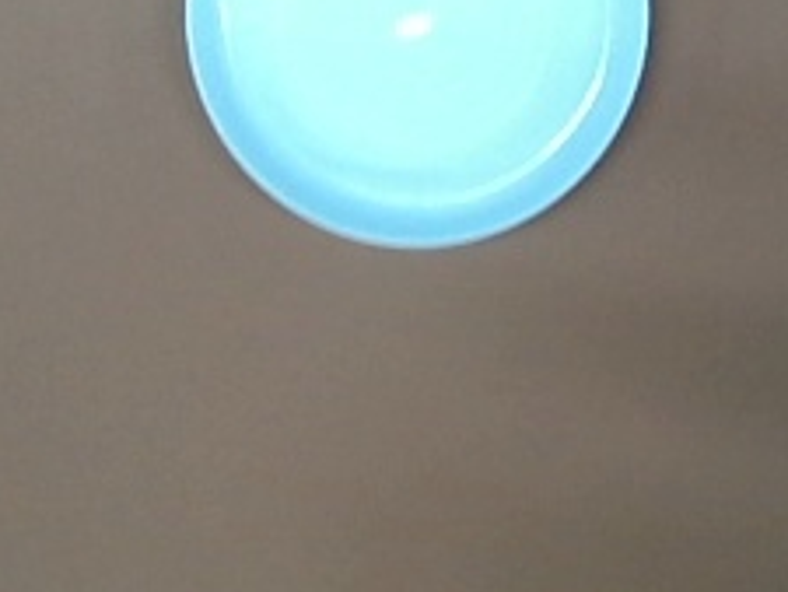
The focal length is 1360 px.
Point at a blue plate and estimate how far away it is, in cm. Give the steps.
Pixel: (418, 12)
Opposite edges: (187, 14), (649, 14)
Apparent span = 649 - 187 = 462 px
True span ≈ 18.6 cm
Distance from the camera = focal length * true span / apparent span = 1360 * 18.6 / 462 = 54.8 cm
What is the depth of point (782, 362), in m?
0.566
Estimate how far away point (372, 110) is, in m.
0.562
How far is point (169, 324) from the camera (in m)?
0.586
